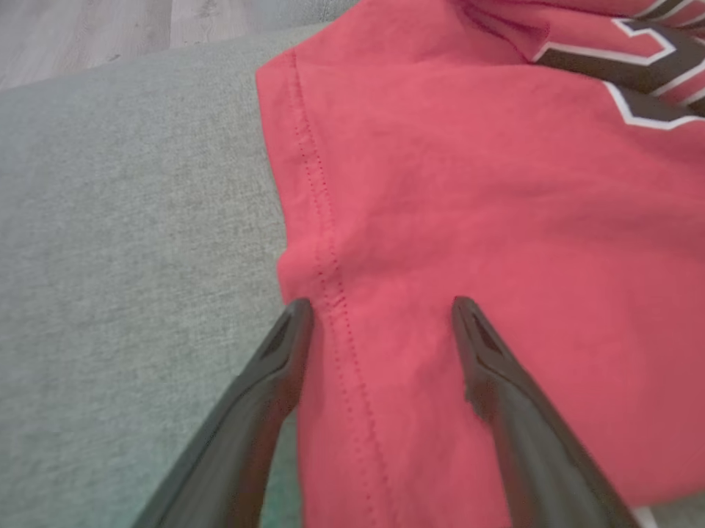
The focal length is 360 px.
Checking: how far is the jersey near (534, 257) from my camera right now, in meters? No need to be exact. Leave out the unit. 0.10
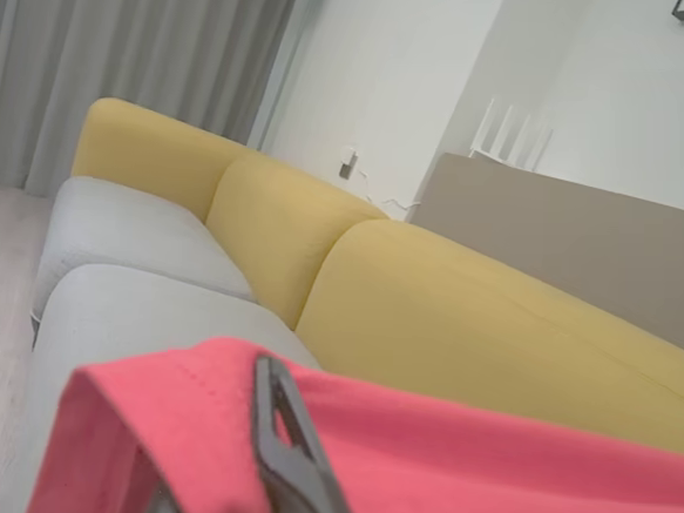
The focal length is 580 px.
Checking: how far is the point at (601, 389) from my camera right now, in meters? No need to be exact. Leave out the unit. 0.79
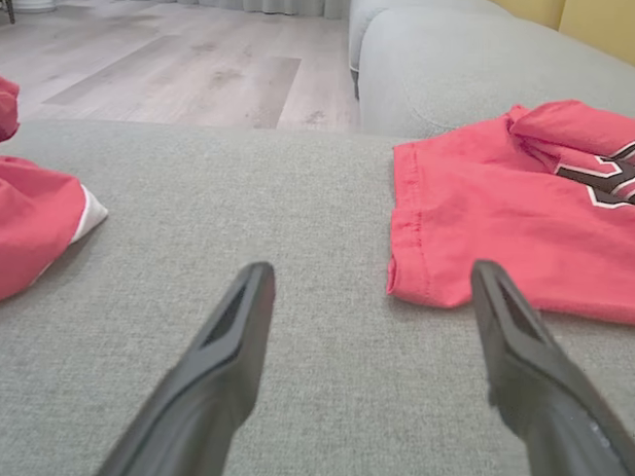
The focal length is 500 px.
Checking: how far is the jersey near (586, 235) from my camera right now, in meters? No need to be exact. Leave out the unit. 0.28
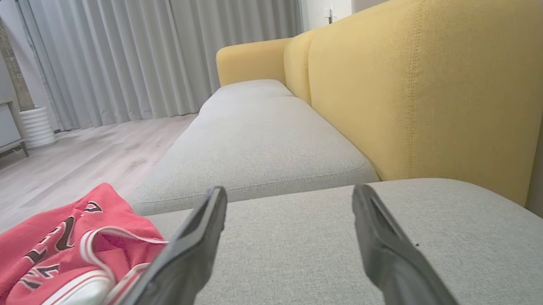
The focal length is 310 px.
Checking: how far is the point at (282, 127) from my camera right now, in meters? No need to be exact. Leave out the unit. 0.97
